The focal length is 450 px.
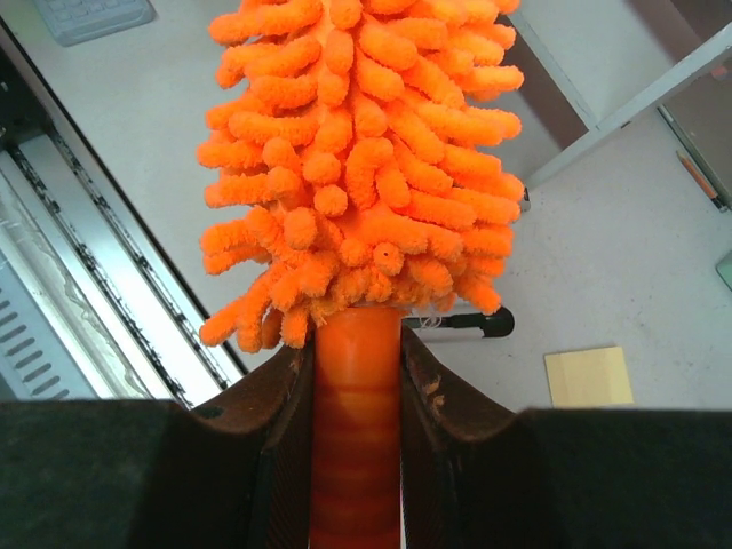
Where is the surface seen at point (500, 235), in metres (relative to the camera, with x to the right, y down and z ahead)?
(0.038, -0.012, 0.126)

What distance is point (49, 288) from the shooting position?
32.9cm

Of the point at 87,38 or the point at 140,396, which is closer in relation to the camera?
the point at 140,396

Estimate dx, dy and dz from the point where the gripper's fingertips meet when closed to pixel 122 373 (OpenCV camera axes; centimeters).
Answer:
(-17.4, 5.1, 17.7)

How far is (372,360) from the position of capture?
0.120 m

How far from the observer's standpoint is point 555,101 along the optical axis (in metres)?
0.483

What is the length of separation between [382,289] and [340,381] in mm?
27

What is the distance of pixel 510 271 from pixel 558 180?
119mm

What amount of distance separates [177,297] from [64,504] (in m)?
0.343

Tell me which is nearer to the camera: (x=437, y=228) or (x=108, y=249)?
(x=437, y=228)

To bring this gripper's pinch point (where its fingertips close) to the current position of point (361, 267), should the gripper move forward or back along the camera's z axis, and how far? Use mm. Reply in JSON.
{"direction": "back", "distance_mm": 32}

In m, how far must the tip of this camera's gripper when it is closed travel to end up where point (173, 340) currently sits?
0.241

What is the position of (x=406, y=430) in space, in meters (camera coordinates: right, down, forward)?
(0.009, 0.034, 0.100)

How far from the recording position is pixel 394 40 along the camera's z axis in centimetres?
10.9

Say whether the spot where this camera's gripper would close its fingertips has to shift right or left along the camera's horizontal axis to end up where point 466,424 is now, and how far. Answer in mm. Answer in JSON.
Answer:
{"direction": "right", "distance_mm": 17}

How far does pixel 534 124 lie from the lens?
0.469 meters

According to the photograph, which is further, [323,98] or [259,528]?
[323,98]

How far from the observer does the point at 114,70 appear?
1.245 ft

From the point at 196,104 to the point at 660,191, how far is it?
480mm

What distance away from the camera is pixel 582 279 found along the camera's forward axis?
436 mm

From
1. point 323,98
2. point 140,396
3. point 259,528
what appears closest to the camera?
point 259,528

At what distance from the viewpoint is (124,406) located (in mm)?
35

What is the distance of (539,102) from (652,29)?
12.9 centimetres

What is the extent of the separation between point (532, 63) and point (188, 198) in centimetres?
38.5

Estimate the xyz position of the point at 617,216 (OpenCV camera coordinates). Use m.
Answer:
(0.260, -0.065, 0.465)

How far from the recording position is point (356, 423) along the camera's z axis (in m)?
0.117

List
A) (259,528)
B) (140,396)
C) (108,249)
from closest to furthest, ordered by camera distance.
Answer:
(259,528) → (140,396) → (108,249)
